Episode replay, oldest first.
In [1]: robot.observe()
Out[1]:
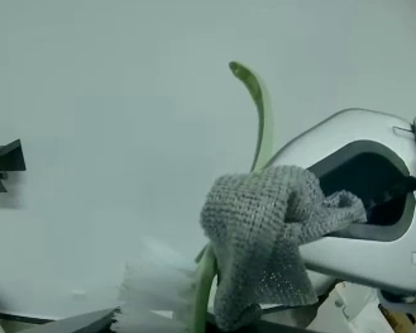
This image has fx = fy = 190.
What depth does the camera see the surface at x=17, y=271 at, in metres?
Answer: 0.474 m
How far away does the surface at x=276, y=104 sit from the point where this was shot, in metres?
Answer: 0.609 m
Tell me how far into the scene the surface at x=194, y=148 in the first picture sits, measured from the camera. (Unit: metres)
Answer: 0.575 m
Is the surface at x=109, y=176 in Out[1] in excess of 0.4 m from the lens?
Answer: yes
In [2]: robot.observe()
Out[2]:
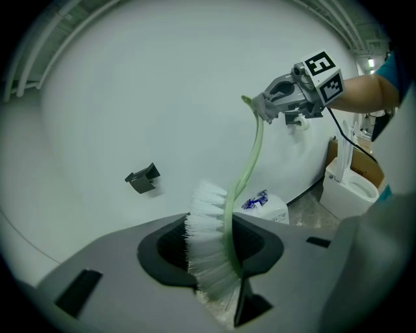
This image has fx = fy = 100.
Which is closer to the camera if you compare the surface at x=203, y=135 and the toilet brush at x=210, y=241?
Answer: the toilet brush at x=210, y=241
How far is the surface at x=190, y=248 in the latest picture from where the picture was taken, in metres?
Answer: 0.077 m
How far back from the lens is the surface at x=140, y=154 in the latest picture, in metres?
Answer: 0.541 m
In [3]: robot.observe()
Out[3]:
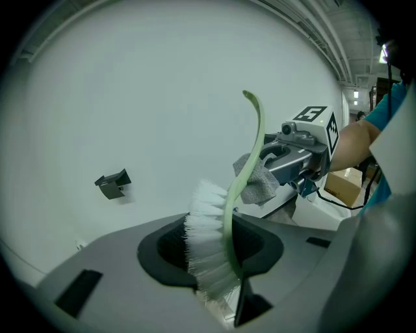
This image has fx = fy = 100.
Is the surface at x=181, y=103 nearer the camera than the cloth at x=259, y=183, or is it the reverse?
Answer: the cloth at x=259, y=183
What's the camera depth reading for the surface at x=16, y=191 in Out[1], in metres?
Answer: 0.416 m
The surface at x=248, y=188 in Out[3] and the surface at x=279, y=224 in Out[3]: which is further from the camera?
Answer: the surface at x=248, y=188 in Out[3]
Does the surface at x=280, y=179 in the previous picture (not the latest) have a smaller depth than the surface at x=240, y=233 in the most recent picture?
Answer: no
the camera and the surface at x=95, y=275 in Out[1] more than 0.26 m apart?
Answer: yes
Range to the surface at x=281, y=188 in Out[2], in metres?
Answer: 0.830 m
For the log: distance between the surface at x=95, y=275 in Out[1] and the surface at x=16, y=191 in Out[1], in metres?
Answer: 0.470 m
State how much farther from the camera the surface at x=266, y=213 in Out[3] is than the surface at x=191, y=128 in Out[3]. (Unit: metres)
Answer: 0.574 m
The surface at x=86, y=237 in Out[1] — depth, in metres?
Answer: 0.548 m
